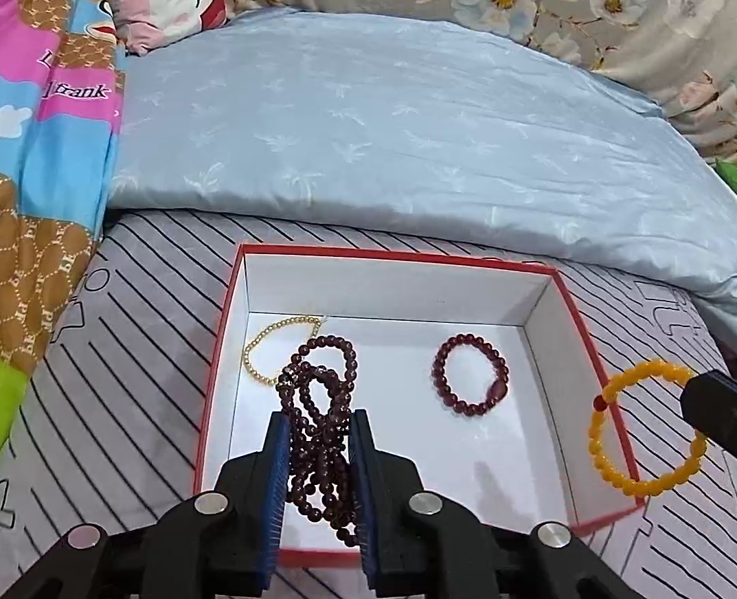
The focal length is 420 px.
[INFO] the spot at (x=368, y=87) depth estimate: 56 cm
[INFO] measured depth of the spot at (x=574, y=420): 25 cm
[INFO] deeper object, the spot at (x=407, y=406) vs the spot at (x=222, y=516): the spot at (x=407, y=406)
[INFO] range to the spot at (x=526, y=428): 27 cm
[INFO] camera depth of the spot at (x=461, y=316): 32 cm
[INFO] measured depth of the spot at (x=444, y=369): 29 cm
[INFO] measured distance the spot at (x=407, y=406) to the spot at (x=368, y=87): 47 cm
